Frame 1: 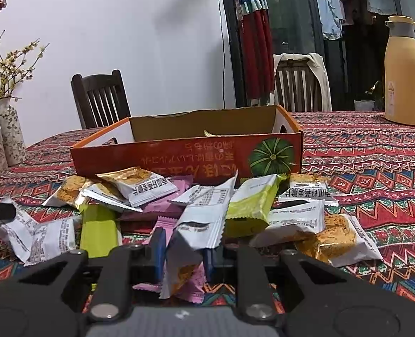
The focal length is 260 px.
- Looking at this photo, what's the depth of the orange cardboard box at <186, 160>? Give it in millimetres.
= 330
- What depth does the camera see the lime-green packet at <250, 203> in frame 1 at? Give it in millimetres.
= 231
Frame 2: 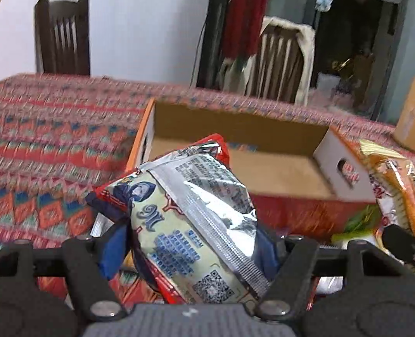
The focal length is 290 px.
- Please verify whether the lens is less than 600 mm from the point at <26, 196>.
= yes
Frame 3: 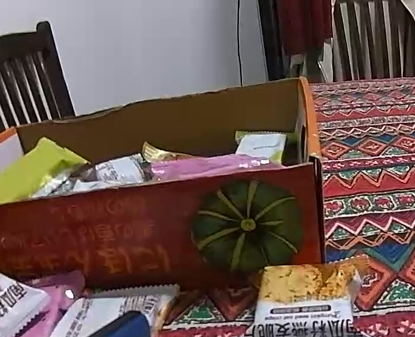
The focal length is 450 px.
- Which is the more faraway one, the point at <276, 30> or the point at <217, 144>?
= point at <276, 30>
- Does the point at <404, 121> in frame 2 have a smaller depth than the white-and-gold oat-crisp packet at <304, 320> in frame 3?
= no
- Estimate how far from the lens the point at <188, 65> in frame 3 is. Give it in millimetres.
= 1992
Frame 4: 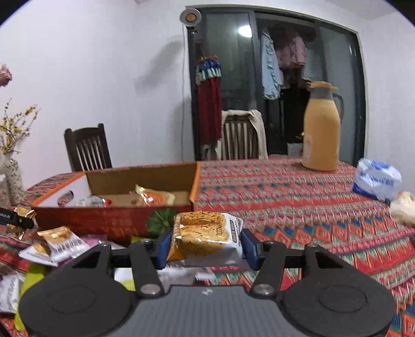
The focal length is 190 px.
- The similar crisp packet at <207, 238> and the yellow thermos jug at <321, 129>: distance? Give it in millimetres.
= 600
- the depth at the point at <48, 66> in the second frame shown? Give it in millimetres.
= 828
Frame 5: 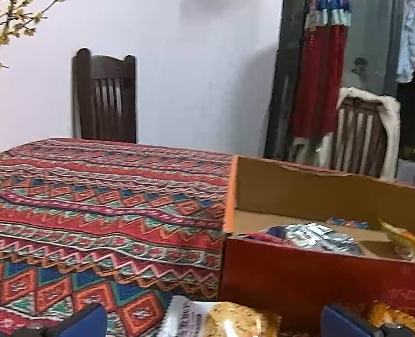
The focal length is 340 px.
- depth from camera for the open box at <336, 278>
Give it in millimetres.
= 191
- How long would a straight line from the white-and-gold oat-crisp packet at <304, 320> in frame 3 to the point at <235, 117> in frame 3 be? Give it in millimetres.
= 283
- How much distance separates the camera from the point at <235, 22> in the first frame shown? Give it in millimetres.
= 1615
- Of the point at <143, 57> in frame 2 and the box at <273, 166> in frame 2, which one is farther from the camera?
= point at <143, 57> in frame 2
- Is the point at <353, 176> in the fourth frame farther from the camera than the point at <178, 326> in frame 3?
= yes
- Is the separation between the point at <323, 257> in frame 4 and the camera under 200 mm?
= yes
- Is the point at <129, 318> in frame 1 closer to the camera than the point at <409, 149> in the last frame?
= yes
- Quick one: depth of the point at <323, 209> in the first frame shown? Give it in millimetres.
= 223
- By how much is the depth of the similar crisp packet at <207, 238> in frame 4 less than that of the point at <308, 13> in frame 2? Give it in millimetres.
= 1729
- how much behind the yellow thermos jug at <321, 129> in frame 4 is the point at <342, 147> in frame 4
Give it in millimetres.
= 1524
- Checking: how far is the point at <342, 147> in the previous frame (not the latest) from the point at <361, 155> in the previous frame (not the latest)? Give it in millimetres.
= 348
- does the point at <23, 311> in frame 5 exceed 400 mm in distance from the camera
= no
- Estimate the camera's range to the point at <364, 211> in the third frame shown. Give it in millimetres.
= 290
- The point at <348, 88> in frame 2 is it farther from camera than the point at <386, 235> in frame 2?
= yes
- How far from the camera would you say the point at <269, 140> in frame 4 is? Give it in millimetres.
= 3245
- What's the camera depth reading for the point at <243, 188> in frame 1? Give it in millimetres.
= 279
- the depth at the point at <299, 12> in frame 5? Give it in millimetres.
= 1617
